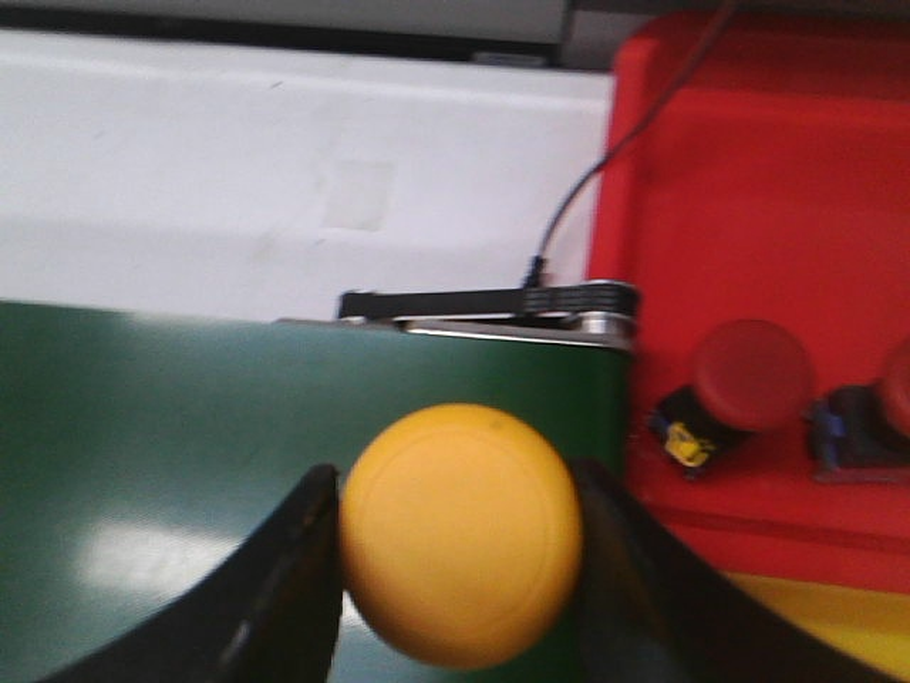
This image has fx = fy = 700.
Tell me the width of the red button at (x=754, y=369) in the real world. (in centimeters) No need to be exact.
4 cm
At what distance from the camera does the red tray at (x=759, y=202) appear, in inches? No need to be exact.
13 in
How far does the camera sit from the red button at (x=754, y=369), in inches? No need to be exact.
9 in
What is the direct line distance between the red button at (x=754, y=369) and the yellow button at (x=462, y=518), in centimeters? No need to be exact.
16 cm
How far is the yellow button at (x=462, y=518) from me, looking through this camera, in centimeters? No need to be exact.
10 cm
